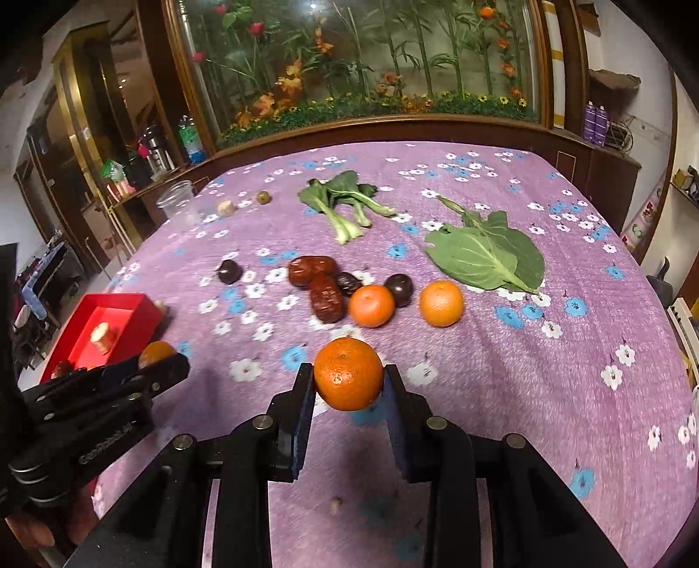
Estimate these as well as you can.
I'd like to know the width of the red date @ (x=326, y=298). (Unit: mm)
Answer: 25 millimeters
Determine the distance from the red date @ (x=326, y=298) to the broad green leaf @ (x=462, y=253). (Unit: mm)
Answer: 135 millimeters
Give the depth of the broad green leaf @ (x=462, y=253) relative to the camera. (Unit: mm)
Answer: 235 millimeters
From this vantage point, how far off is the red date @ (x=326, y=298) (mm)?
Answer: 212 millimeters
